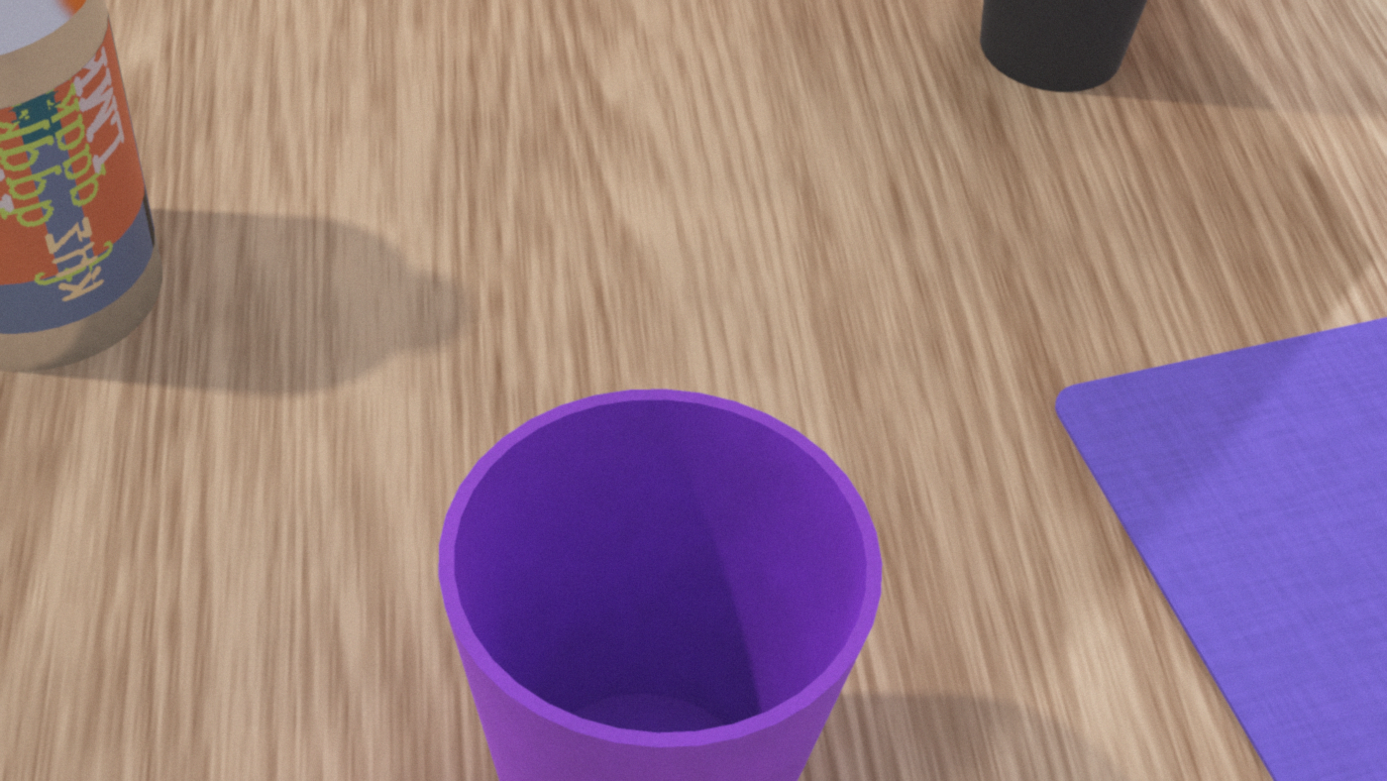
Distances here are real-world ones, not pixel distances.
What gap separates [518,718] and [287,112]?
0.992 feet

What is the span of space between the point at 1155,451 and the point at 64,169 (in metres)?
0.298

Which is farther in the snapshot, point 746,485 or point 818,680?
point 746,485

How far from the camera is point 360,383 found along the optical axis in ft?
1.695

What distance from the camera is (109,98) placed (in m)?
0.477

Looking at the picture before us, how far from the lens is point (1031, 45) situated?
60.8 centimetres

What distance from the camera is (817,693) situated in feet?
1.129

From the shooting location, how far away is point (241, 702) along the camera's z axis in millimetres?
447

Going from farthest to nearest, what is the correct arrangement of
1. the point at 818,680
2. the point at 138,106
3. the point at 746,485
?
the point at 138,106 > the point at 746,485 > the point at 818,680

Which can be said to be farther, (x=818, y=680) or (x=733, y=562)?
(x=733, y=562)

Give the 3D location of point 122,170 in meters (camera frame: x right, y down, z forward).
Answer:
(-0.151, -0.058, 0.493)

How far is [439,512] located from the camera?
1.601 ft

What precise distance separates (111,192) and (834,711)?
23.1 centimetres

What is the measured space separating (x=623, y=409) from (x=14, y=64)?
17.5 centimetres

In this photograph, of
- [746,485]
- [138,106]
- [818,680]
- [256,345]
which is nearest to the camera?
[818,680]

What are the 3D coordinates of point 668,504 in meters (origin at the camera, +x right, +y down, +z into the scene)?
(-0.006, 0.025, 0.409)

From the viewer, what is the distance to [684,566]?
0.421m

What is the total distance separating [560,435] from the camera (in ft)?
1.273

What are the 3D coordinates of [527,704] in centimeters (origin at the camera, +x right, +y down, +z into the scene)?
(-3.0, 5.7, 33.9)

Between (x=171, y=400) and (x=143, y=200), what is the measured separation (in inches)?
2.20

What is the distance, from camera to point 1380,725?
45.9cm

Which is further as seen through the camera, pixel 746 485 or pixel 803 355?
pixel 803 355

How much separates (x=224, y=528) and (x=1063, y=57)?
1.012 feet
